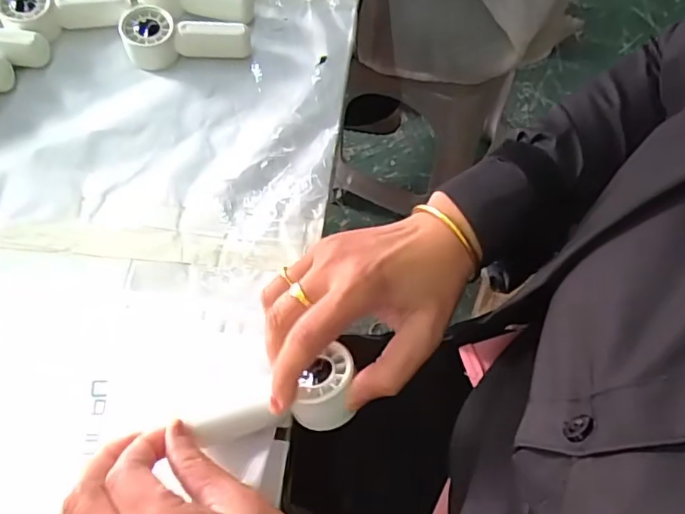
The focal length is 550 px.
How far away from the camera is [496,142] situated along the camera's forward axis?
125.4cm

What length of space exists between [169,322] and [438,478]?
0.320 m

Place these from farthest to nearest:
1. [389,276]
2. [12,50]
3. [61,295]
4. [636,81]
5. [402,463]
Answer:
1. [402,463]
2. [12,50]
3. [61,295]
4. [636,81]
5. [389,276]

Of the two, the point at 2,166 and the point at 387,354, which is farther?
the point at 2,166

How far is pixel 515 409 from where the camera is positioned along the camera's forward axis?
334 mm

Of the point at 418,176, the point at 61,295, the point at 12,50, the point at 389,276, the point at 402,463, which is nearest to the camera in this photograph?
the point at 389,276

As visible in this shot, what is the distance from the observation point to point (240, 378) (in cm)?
37.6

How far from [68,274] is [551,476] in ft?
1.150

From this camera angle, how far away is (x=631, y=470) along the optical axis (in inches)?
6.99

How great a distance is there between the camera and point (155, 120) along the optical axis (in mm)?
474

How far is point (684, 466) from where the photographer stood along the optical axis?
0.168m

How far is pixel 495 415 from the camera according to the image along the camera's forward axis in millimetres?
349

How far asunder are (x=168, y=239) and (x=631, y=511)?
1.141 ft

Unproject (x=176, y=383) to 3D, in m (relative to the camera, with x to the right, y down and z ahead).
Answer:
(-0.112, 0.086, 0.377)

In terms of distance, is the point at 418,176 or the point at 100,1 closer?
the point at 100,1

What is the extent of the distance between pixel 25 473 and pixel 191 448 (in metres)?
0.120

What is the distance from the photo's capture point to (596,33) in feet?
4.948

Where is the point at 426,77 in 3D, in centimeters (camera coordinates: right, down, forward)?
(13.2, -28.0, 85.3)

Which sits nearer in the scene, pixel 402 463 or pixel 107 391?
pixel 107 391

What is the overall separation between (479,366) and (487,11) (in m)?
0.479

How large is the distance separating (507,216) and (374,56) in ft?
1.901

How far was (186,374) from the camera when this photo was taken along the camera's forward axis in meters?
0.380

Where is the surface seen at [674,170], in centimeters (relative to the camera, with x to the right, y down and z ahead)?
(12.0, -3.1, 19.8)
